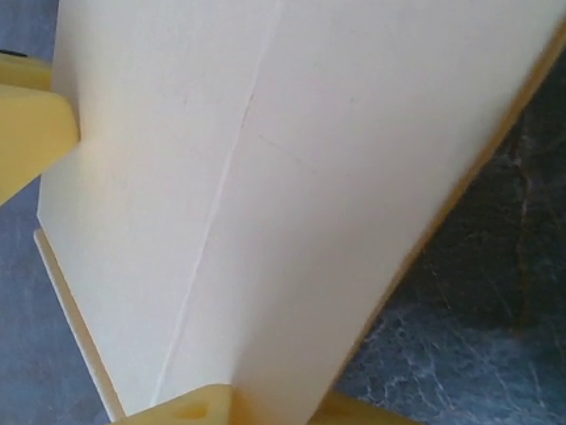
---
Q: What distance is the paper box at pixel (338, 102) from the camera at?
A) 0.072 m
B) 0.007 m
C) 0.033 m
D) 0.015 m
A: A)
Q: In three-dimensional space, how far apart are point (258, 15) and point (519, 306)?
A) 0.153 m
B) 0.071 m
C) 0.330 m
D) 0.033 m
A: B)
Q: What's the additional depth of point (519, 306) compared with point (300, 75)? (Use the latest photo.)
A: 0.020 m
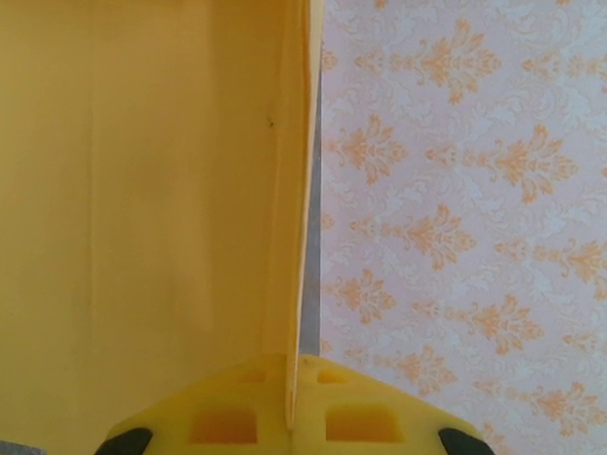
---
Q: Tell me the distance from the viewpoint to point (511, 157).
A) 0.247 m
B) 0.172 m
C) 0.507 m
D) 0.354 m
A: D)
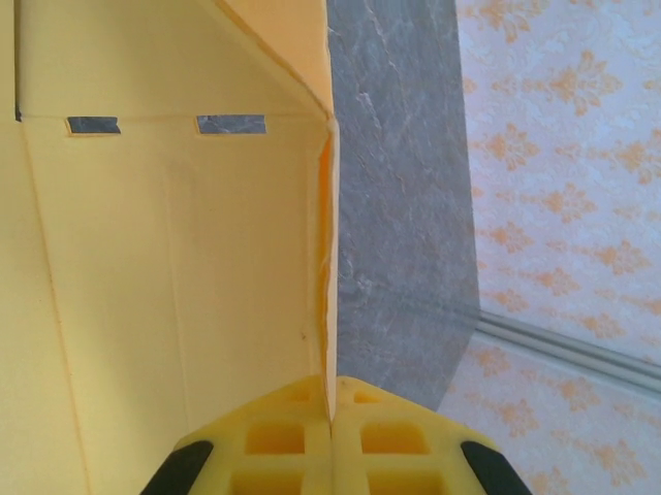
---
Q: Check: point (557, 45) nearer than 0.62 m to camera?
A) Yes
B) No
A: A)
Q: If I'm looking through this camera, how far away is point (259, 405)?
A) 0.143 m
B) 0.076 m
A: B)
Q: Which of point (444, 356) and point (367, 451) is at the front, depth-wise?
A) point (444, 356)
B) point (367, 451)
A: B)
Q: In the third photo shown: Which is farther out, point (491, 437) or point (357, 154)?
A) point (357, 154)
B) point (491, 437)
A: B)
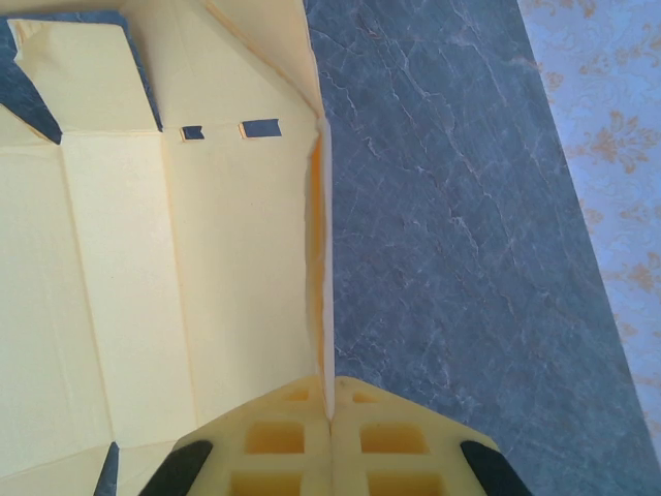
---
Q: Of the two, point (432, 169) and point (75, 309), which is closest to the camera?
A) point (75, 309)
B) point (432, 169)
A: A)
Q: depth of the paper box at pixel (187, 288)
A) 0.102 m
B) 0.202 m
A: B)
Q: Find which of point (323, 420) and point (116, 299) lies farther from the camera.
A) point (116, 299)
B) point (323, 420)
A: A)
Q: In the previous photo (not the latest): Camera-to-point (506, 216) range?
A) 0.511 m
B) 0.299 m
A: A)
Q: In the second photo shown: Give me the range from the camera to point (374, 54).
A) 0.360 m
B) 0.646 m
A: A)
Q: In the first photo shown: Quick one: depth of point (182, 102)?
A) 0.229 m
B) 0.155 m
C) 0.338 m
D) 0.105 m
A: D)
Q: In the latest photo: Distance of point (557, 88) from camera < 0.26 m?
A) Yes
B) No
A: B)
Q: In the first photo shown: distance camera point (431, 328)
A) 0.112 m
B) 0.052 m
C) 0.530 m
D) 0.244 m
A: A)
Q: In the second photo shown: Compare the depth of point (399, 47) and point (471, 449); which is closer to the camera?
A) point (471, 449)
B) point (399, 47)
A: A)
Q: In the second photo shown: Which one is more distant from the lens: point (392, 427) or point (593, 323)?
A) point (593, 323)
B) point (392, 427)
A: A)
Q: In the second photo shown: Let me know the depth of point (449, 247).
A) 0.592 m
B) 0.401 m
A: B)
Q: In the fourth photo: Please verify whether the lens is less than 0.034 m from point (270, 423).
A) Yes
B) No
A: B)
